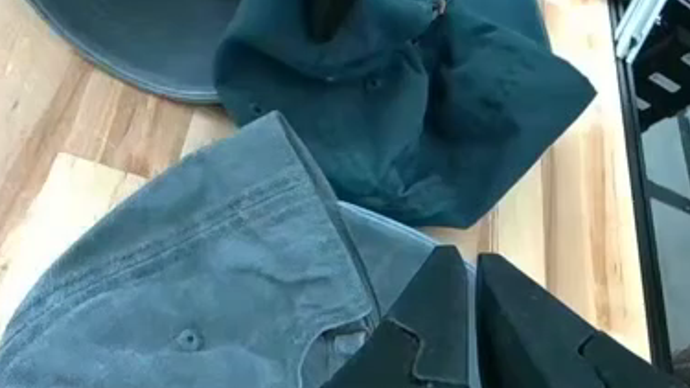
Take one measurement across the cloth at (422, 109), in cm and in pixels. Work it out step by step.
Physical size ≈ 15.8 cm
Endpoints: (239, 7), (527, 168)
Size in pixels = √((527 − 239)² + (168 − 7)²) = 330 px
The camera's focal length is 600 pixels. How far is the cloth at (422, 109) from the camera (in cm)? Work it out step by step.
Distance = focal length × physical size ÷ size in pixels = 600 × 15.8 ÷ 330 = 28.7 cm
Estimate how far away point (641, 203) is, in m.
0.465
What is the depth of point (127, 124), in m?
0.262
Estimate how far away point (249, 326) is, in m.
0.238
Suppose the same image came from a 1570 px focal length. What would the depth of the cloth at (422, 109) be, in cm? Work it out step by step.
Distance = focal length × physical size ÷ size in pixels = 1570 × 15.8 ÷ 330 = 75.2 cm
